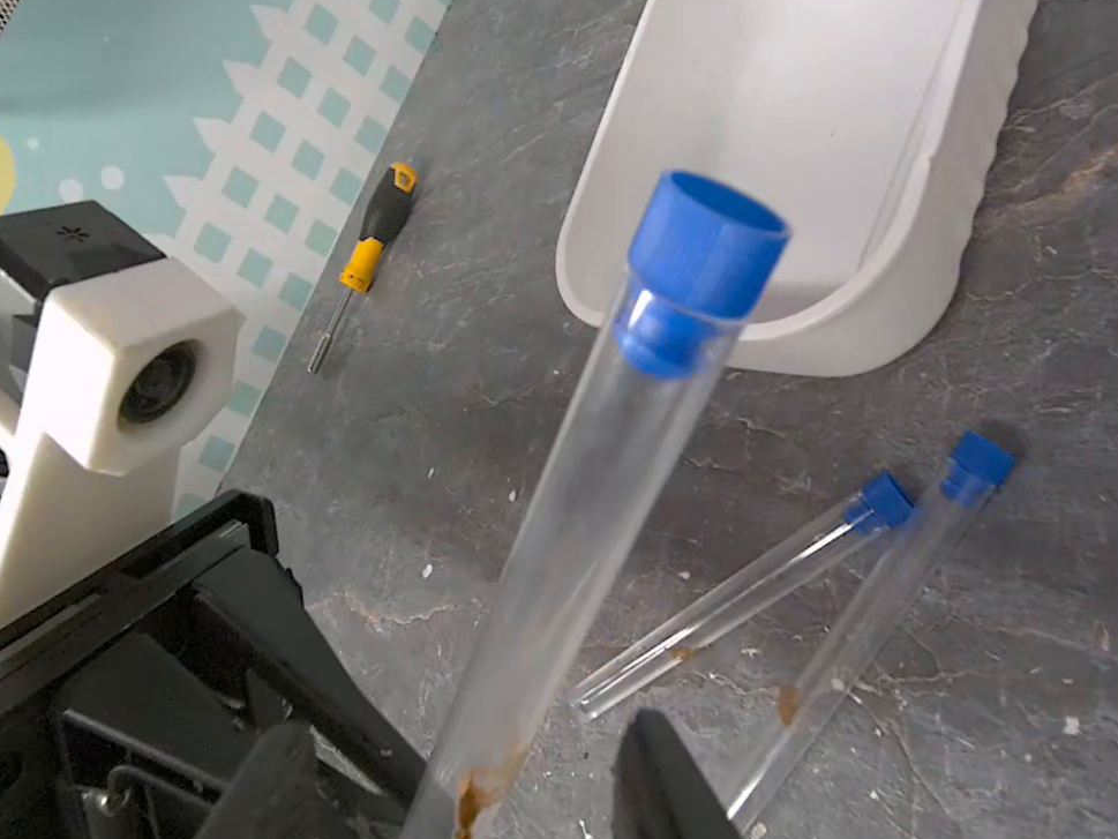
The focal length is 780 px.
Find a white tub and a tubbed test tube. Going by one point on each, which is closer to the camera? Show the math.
White tub: at (820, 64), depth ≈ 38.0 cm
Tubbed test tube: at (867, 516), depth ≈ 27.2 cm
Comparison: 27.2 < 38.0
Closer to the camera: tubbed test tube
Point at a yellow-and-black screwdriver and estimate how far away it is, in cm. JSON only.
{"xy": [397, 188], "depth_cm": 65.0}
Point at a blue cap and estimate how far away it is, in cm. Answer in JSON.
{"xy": [982, 463], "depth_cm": 25.2}
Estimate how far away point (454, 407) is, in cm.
50.0
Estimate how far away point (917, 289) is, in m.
0.263
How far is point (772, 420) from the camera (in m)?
0.325
